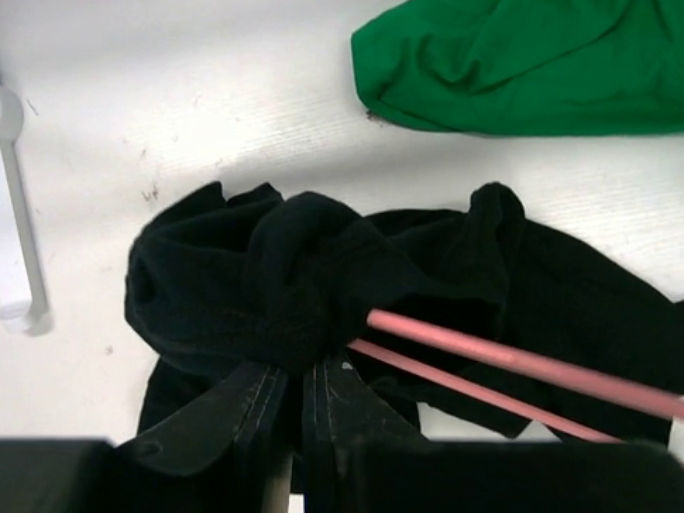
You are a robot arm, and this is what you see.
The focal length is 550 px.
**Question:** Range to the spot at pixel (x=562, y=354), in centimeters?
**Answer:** 41.5 centimeters

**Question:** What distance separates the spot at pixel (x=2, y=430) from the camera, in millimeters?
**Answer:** 464 millimeters

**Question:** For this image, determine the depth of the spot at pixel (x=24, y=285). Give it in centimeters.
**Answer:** 44.5 centimeters

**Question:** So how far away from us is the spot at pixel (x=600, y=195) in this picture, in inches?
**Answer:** 17.1 inches

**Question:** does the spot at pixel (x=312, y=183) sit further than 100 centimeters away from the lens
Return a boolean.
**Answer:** False

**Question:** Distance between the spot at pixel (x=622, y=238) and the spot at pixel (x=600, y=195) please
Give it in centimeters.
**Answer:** 3.8 centimeters

